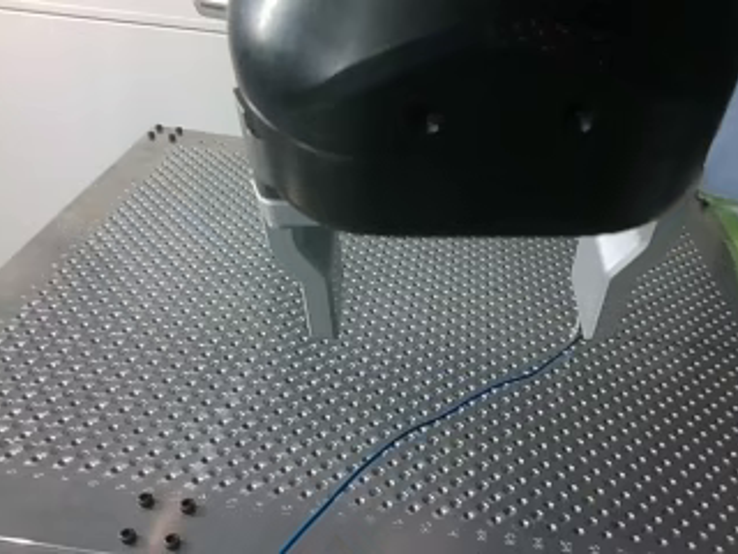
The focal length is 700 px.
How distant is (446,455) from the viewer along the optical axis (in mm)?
549

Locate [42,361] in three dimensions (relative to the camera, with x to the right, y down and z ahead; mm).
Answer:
(-279, 73, 618)

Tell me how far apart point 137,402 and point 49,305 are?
0.17 metres

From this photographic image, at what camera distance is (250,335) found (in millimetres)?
666

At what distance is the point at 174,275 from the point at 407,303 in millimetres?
244

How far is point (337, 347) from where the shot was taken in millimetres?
658

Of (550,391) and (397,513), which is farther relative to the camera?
(550,391)

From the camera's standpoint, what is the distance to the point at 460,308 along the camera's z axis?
28.55 inches

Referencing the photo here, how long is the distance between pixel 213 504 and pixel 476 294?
366mm

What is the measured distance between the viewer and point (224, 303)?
70.7cm

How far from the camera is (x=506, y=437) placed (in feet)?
1.87

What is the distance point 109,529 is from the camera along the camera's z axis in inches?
18.81

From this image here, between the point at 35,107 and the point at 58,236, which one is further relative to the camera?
the point at 35,107

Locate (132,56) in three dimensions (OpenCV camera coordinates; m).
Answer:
(-0.494, -0.461, 1.521)

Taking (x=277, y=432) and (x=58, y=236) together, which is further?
(x=58, y=236)

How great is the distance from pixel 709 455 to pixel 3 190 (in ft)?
5.54

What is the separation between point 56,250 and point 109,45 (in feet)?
2.95

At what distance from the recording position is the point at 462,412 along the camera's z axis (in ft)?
1.94

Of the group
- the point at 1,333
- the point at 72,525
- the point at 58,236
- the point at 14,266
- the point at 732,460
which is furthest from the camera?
the point at 58,236

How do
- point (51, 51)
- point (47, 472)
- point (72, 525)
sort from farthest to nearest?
point (51, 51)
point (47, 472)
point (72, 525)

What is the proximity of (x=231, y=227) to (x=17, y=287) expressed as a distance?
23.4 centimetres

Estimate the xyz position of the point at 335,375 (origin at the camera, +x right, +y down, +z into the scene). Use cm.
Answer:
(-3.0, 8.7, 62.4)

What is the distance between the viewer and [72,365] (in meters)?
0.62
